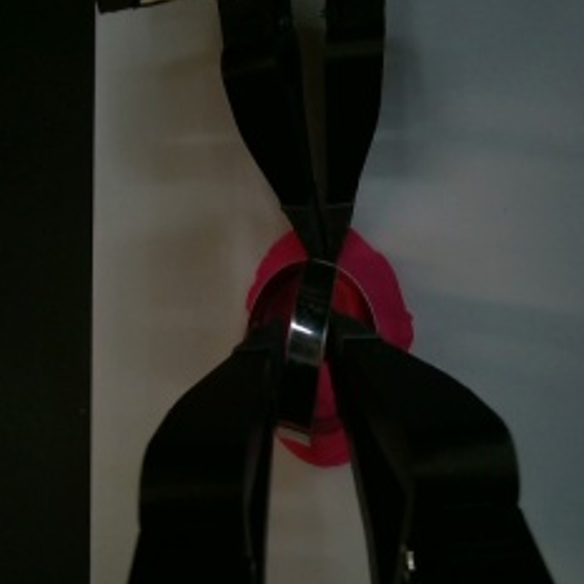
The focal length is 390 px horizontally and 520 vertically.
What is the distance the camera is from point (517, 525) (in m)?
0.070

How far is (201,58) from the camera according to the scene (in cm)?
19.4

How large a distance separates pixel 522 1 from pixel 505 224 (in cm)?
7.8

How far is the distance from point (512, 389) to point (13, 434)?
24.9 cm

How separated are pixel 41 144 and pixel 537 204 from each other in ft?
0.809

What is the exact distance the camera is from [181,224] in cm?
19.4

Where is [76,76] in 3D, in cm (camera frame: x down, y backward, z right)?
(-8.4, -19.9, -11.2)

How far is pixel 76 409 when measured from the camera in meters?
0.197

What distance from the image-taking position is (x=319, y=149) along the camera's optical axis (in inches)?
7.35

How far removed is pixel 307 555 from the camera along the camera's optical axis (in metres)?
0.189

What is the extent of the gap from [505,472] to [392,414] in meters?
0.021

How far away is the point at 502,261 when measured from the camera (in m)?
0.183

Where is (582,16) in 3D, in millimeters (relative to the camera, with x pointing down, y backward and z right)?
(-94, -180, 133)

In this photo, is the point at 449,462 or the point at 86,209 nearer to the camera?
the point at 449,462

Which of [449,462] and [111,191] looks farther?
[111,191]

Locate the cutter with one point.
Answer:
[302,337]

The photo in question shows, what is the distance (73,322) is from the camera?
0.649 feet
